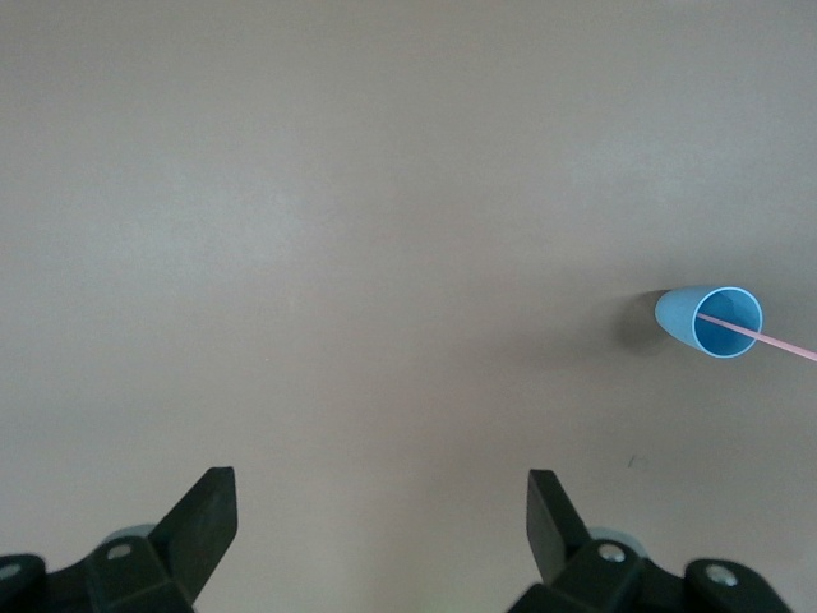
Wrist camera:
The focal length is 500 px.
Not the length, the width: how wide is the blue cup at (x=733, y=305)? -> Looks like 7cm.
Along the viewing direction, how far away is the blue cup at (x=733, y=305)? -> Around 56cm.
